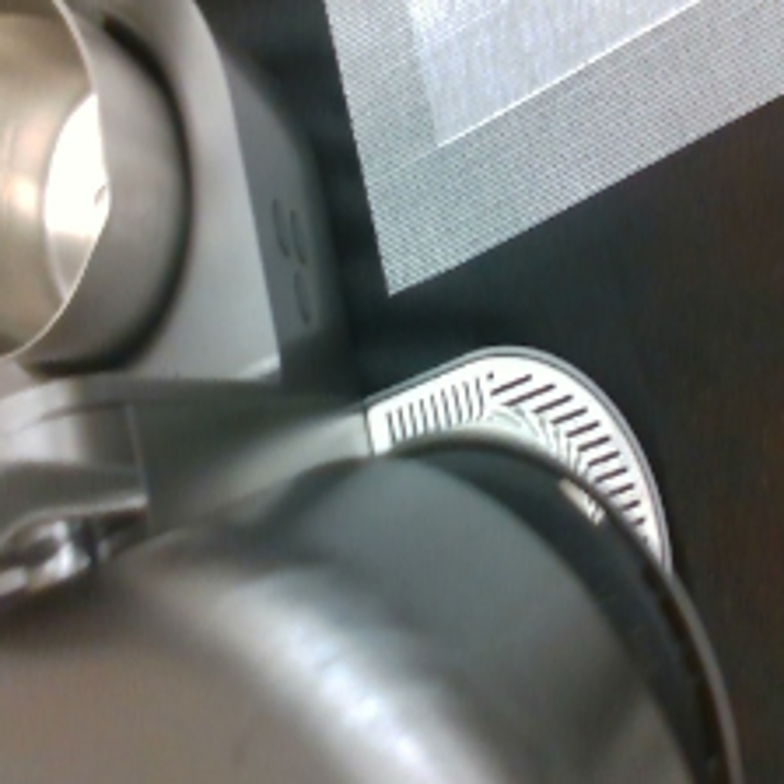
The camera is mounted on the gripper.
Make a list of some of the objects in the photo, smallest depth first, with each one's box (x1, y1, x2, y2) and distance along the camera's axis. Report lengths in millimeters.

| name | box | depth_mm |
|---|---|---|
| metal cup | [0, 0, 186, 364] | 380 |
| gray woven placemat | [326, 0, 784, 294] | 440 |

